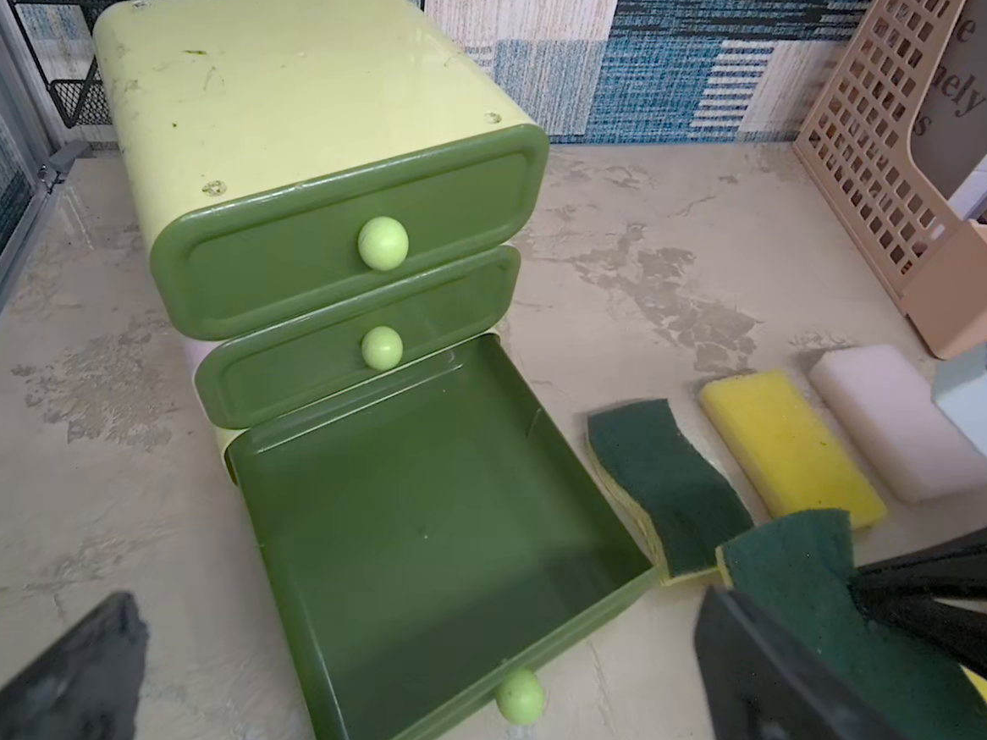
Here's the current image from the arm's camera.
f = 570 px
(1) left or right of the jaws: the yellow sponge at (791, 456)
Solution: Right
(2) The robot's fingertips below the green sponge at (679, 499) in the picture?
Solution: Yep
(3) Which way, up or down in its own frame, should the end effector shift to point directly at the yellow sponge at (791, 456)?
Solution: Down
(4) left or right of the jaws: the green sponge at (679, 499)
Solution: Right
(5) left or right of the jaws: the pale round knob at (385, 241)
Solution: Left
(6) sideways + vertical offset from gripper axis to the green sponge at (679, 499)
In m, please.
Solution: 0.163 metres right / 0.189 metres down
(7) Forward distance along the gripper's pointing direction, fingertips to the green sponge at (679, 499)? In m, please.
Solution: 0.215 metres
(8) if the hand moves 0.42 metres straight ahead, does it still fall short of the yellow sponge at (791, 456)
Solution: Nope
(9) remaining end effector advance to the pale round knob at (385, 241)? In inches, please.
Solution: 7.6 inches
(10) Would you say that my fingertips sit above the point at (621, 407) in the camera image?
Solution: Nope
